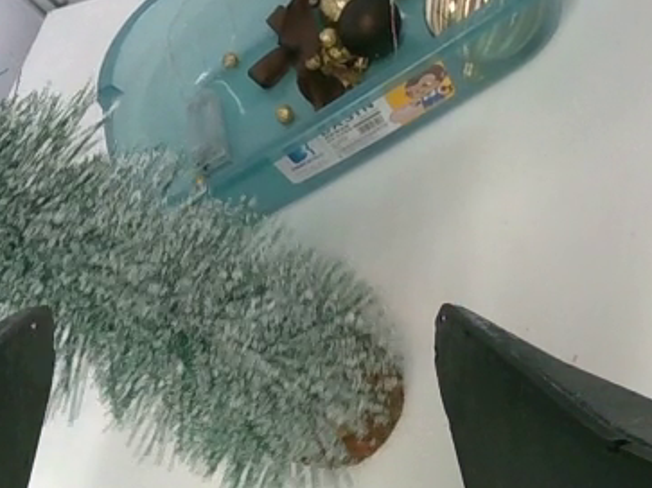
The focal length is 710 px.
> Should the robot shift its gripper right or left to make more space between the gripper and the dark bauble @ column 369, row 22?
Left
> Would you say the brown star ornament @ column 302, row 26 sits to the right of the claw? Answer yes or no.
Yes
